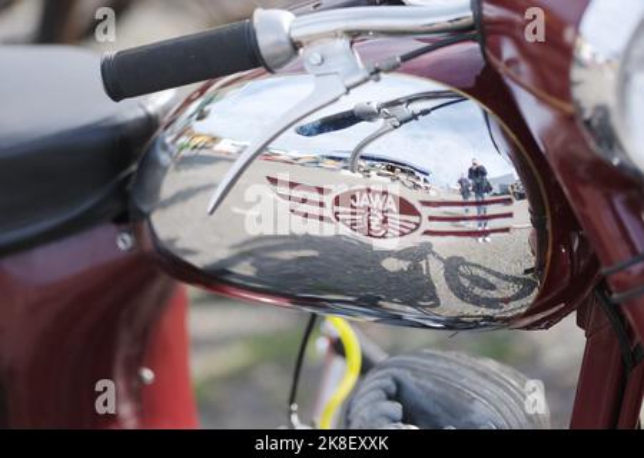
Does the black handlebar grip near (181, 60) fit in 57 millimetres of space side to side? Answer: Yes.
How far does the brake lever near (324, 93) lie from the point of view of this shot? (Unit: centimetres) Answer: 145.9 centimetres.
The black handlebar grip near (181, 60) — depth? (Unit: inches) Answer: 59.9 inches.
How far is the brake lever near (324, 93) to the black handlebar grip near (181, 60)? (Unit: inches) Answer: 5.5 inches.
